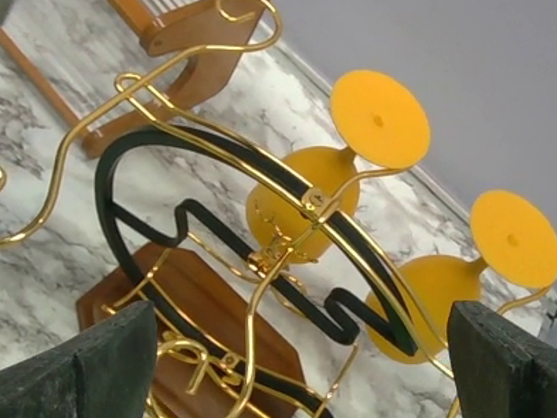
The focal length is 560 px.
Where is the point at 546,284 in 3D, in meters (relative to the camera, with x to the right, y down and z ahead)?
(0.176, 0.049, 0.351)

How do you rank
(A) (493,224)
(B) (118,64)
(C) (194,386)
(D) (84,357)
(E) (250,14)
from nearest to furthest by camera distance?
(D) (84,357), (A) (493,224), (C) (194,386), (E) (250,14), (B) (118,64)

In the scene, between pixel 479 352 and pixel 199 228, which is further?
pixel 199 228

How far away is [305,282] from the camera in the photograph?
0.606 m

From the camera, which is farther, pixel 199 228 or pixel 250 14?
pixel 199 228

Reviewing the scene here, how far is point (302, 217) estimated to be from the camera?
1.046ft

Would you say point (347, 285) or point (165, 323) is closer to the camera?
point (165, 323)

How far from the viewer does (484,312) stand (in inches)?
4.96

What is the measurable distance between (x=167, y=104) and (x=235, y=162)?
6.2cm

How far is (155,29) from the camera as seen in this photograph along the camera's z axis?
460 mm

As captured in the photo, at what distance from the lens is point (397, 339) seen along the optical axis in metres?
0.321

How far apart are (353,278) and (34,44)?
420 millimetres

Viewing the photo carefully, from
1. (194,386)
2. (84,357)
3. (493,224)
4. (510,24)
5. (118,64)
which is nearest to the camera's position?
(84,357)

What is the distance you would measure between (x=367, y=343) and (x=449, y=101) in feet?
1.014

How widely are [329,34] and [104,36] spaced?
0.268m

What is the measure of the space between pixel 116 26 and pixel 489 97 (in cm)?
43.4

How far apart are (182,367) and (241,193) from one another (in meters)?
0.207

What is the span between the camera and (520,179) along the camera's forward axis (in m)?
0.680

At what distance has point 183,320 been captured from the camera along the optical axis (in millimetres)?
506

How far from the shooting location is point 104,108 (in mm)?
310

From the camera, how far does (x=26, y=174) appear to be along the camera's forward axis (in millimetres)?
545

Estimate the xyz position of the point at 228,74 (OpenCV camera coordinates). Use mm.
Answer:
(-55, -151, 647)

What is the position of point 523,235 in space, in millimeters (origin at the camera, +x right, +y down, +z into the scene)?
(170, 18, 372)
